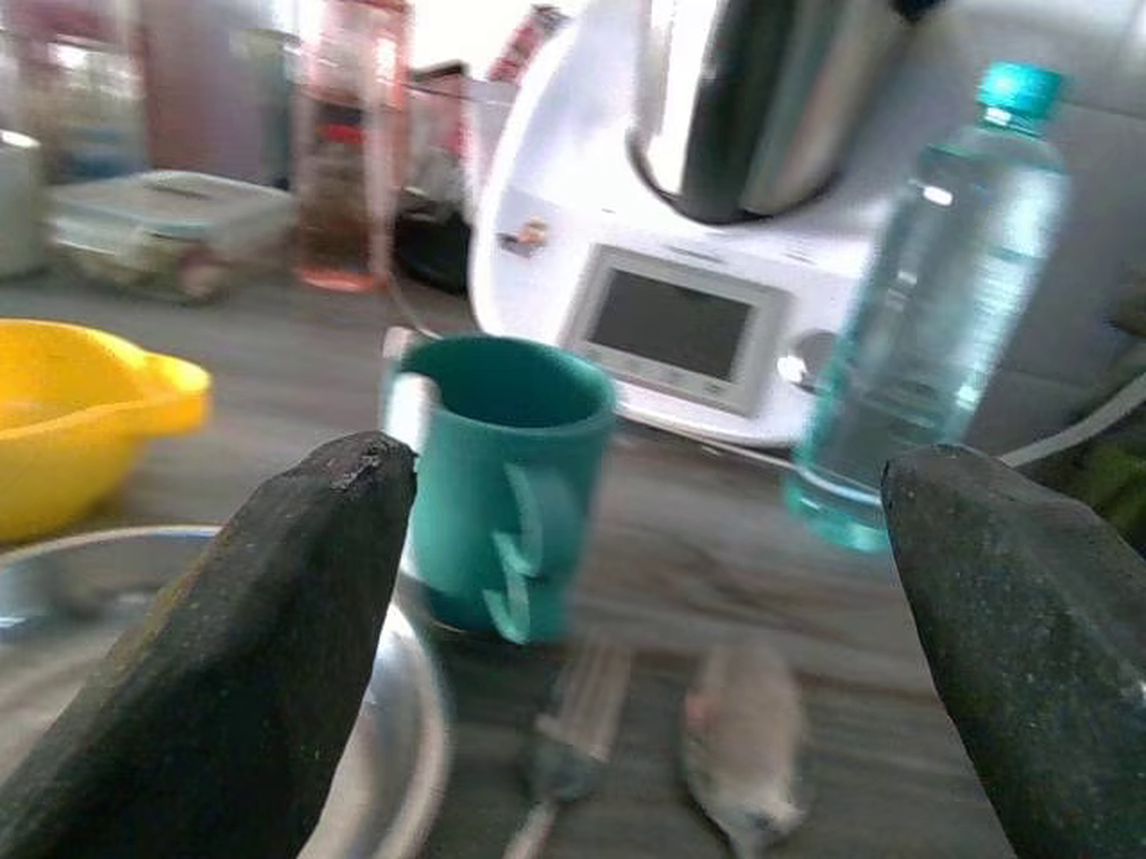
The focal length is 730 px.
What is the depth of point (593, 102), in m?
0.50
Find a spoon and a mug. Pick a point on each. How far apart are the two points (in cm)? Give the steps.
Spoon: at (745, 741), depth ≈ 22.7 cm
Mug: at (511, 476), depth ≈ 21.8 cm
Difference in the image plane ≈ 11.2 cm
Depth difference = 22.7 - 21.8 = 0.9 cm
Straight-line distance = √(difference in the image plane² + depth difference²) = √(11.2² + 0.9²) = 11.2 cm
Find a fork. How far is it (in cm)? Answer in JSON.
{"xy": [577, 723], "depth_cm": 23.5}
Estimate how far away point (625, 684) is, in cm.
25.5
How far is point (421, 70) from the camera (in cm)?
58.8
